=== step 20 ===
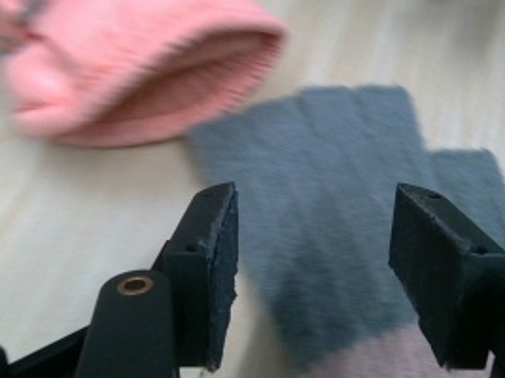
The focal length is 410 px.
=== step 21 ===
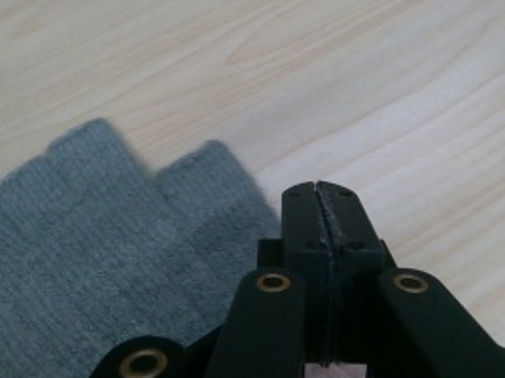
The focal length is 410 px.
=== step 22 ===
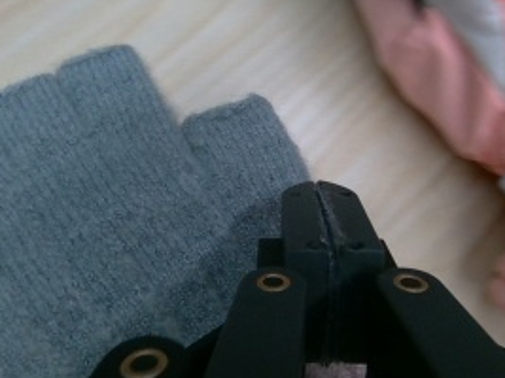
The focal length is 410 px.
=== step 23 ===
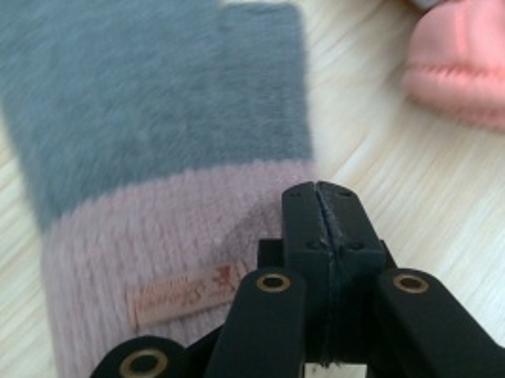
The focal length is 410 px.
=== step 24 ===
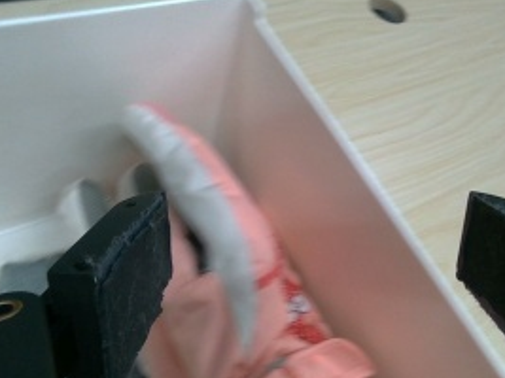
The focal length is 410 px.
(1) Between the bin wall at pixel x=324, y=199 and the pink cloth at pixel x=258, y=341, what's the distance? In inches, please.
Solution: 3.2 inches
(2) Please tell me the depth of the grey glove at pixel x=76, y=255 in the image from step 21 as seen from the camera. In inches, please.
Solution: 5.2 inches
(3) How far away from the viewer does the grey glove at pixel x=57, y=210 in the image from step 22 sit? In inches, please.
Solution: 3.9 inches
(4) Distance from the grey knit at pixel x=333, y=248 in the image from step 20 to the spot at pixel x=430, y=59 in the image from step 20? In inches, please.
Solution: 4.4 inches
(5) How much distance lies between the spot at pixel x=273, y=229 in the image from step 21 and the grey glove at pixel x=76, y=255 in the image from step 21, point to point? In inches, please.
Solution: 2.5 inches
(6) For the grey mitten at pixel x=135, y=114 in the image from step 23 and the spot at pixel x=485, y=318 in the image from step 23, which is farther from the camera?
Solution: the grey mitten at pixel x=135, y=114 in the image from step 23
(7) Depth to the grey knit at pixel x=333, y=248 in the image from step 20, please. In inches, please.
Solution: 5.8 inches
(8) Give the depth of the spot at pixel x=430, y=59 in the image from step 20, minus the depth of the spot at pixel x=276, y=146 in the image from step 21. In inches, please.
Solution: 1.5 inches
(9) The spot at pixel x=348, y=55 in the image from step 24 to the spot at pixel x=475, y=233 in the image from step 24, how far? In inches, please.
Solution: 14.7 inches
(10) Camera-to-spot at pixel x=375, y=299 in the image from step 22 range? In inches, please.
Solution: 2.8 inches
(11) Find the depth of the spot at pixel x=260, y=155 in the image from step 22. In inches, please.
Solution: 4.3 inches
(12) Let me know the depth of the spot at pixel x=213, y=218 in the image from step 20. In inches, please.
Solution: 3.3 inches
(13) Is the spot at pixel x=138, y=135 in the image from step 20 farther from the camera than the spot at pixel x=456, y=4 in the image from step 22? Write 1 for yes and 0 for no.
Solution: 1
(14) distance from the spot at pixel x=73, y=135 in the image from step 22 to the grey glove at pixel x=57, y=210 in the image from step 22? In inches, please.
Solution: 0.8 inches
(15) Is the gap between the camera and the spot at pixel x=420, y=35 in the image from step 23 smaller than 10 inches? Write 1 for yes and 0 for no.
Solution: 1
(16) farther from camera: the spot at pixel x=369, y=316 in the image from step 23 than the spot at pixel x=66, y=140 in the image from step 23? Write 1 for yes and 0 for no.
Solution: 0
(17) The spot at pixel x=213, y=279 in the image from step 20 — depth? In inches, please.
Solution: 2.9 inches
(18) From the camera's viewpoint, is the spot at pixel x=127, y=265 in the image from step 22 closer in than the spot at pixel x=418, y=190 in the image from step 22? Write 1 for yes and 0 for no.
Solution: 1
